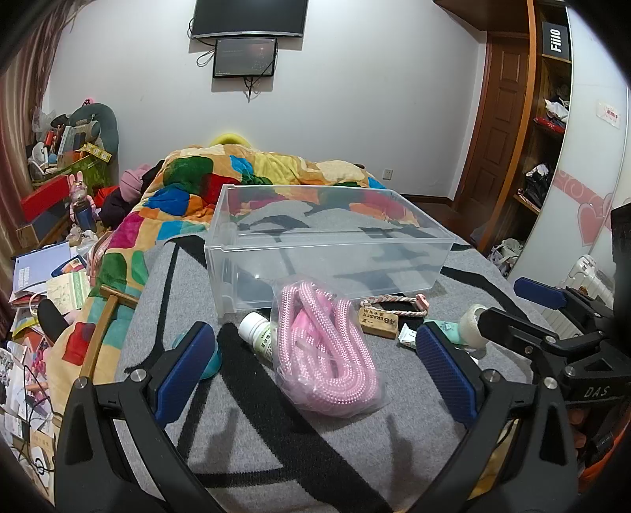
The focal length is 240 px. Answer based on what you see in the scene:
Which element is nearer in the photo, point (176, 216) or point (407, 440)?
point (407, 440)

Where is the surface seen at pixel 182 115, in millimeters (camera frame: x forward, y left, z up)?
(1277, 915, 964)

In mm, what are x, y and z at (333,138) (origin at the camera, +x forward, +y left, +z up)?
(1709, -135, 898)

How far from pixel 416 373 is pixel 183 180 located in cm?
72.9

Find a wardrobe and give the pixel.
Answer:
(544, 130)

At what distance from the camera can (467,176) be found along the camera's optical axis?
6.672ft

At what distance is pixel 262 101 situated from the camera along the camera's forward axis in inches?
55.23

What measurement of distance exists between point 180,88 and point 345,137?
1.300m

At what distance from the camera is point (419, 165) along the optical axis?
2051 mm

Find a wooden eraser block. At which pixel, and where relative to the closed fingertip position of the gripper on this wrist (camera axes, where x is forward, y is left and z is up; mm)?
[379, 322], offset (84, -60, -27)

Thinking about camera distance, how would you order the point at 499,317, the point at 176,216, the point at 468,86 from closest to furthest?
the point at 499,317 → the point at 176,216 → the point at 468,86

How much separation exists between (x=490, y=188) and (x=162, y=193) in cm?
242.5

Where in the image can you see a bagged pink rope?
(327, 347)

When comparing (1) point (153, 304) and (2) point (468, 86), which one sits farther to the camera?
(2) point (468, 86)

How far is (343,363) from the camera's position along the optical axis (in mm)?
152

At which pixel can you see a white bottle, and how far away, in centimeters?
(260, 334), 17.3 centimeters

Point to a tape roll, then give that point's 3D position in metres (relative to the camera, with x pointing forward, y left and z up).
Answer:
(471,320), at (0.186, -0.146, -0.060)

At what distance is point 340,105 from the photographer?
1549 mm

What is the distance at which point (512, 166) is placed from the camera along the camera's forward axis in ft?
3.241

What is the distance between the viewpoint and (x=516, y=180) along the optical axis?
40.28 inches

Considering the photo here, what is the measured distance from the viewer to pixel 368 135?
69.10 inches

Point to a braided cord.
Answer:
(394, 306)

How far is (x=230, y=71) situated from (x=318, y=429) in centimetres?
172.5
